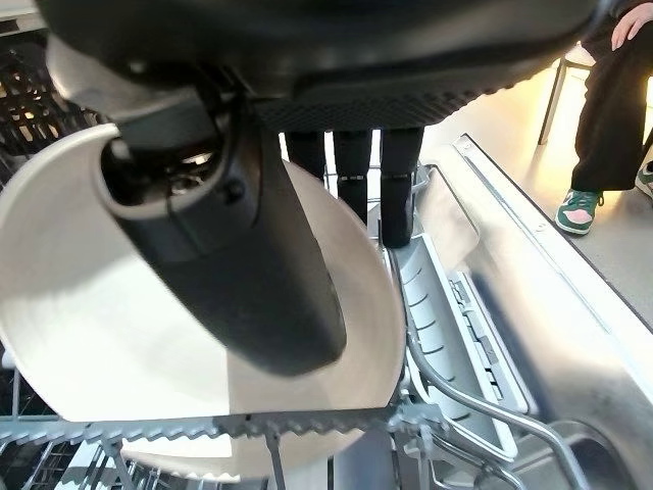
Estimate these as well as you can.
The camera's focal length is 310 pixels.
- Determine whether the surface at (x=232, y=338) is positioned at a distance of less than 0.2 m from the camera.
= Yes.
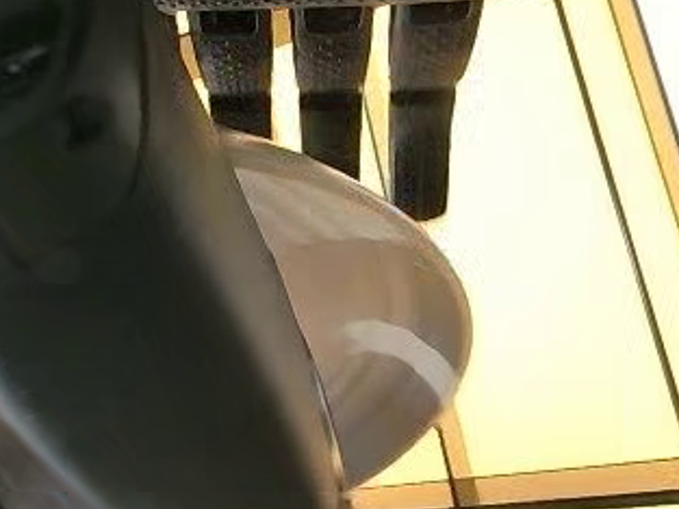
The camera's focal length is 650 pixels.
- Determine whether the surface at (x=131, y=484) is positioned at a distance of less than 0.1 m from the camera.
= Yes.
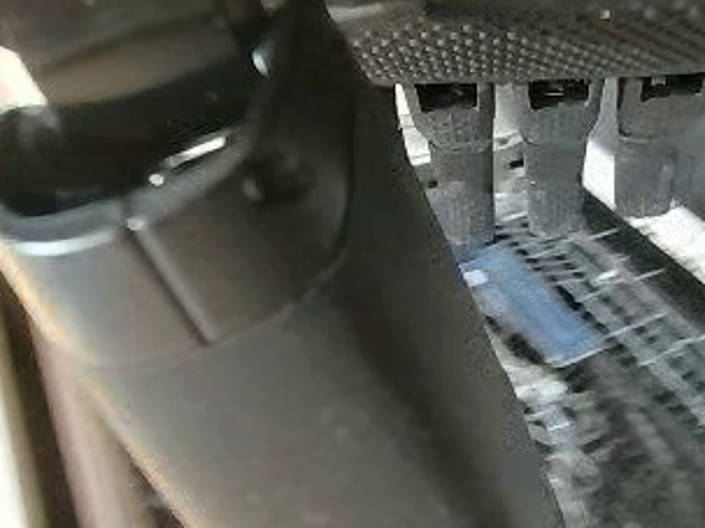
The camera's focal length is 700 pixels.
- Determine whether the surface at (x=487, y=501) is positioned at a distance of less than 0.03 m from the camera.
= No.
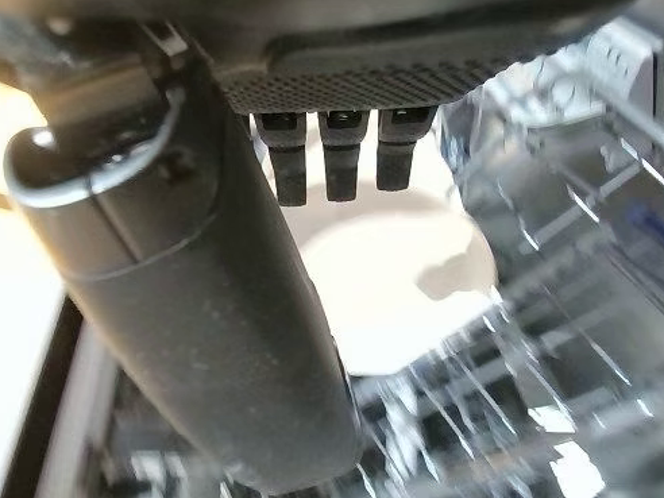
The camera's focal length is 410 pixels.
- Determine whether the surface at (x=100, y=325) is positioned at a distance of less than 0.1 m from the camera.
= Yes.
